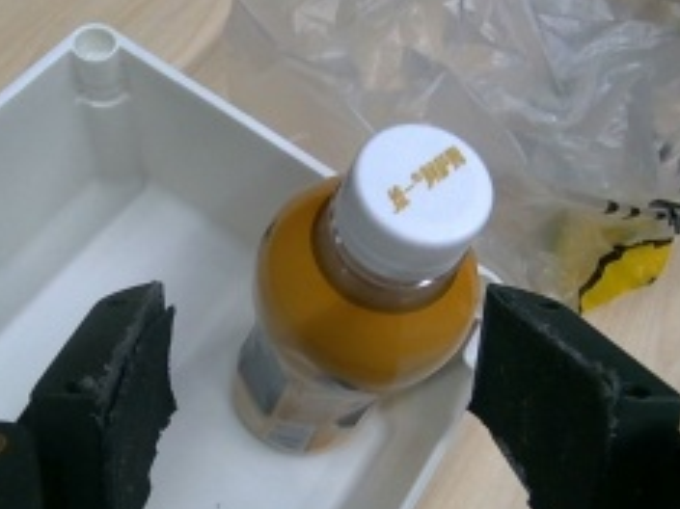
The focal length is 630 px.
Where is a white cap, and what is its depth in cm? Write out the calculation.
Location: (412, 206)
Edges: (376, 274), (450, 136)
Size in the image = √((450 - 376)² + (274 - 136)²) = 157 px
True size ≈ 3.2 cm
Depth = focal length × true size / size in the image = 630 × 3.2 / 157 = 12.8 cm
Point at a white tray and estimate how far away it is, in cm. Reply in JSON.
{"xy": [108, 183], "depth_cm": 30.2}
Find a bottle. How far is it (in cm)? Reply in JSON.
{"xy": [366, 290], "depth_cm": 14.1}
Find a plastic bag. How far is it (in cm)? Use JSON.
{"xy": [574, 53], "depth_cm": 27.3}
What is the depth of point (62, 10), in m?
0.351
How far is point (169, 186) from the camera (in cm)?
30.0
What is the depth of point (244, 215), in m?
0.282
